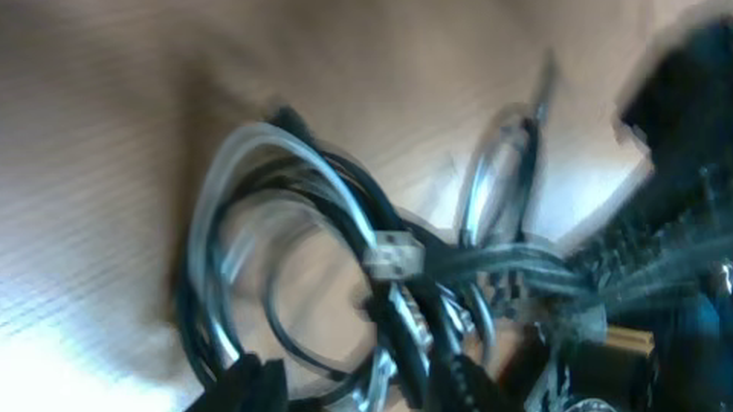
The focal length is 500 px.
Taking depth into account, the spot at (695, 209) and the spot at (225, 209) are 17.0cm apart.
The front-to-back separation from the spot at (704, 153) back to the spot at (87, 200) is 3.5cm.
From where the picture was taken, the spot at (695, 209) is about 13.6cm away.
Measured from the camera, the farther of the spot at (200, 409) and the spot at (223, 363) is the spot at (223, 363).
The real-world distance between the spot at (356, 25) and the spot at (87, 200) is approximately 17.0cm.
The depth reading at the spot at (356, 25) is 27.5cm.
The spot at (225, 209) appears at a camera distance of 21.4cm.
